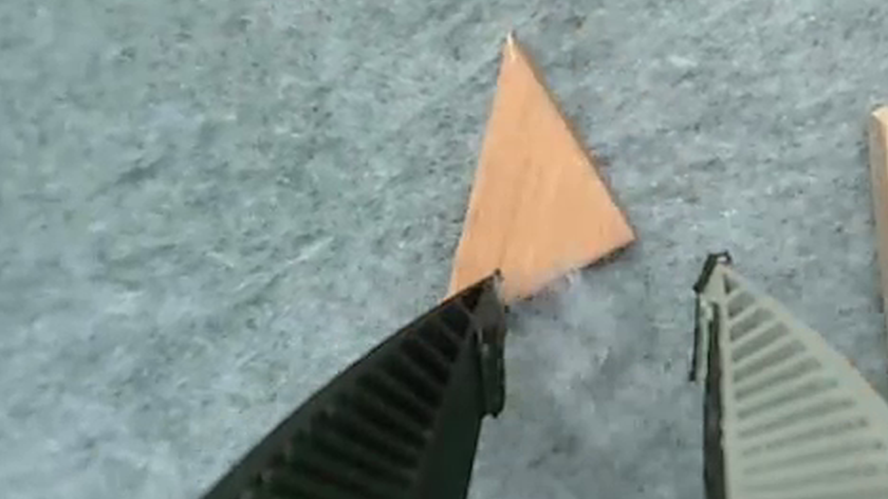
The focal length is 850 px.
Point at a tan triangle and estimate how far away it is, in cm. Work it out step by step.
Position in the image: (536, 186)
Opposite edges: (479, 165), (612, 196)
Span in the image = sqrt((612 - 479)^2 + (196 - 165)^2) = 137 px
Physical span ≈ 2.1 cm
Depth = focal length * physical span / span in the image = 850 * 2.1 / 137 = 13.0 cm
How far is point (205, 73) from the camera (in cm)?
12.9
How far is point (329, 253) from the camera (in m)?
0.136
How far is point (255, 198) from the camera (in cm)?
13.4
